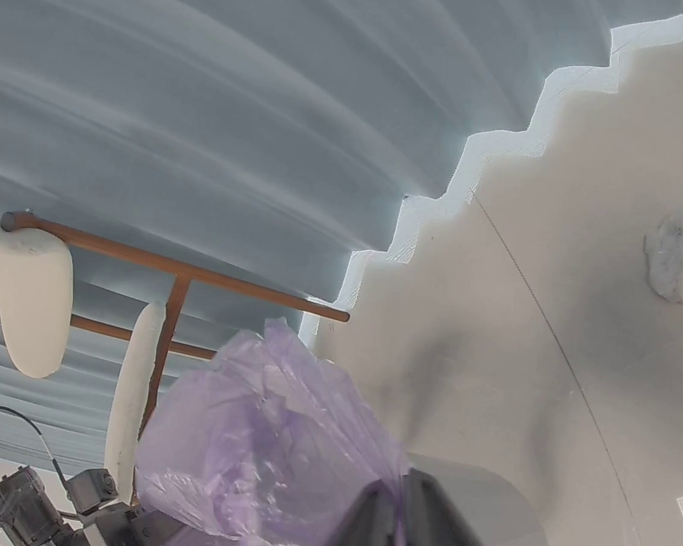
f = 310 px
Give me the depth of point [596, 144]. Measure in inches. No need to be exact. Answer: 16
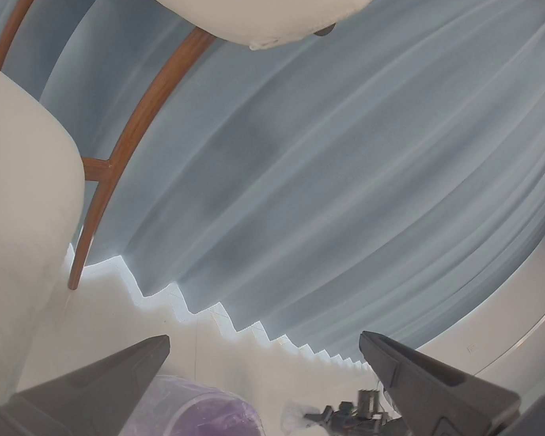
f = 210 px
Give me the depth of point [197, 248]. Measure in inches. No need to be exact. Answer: 18
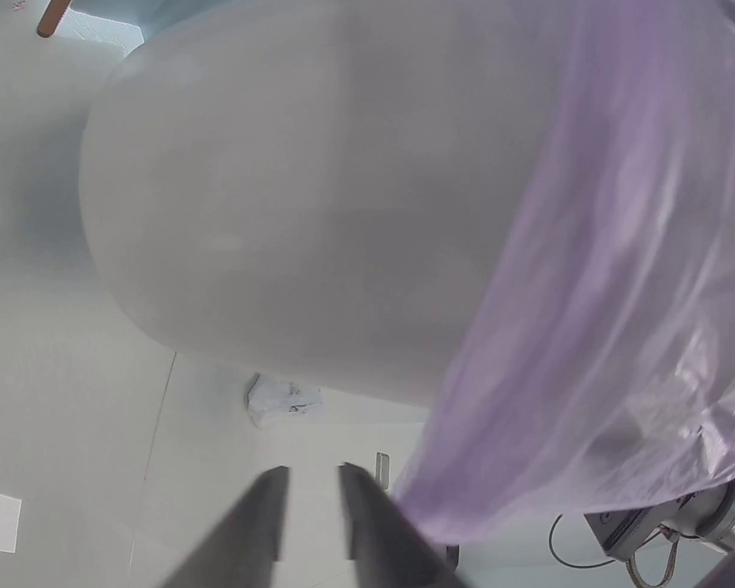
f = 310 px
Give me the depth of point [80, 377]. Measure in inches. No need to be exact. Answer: 9
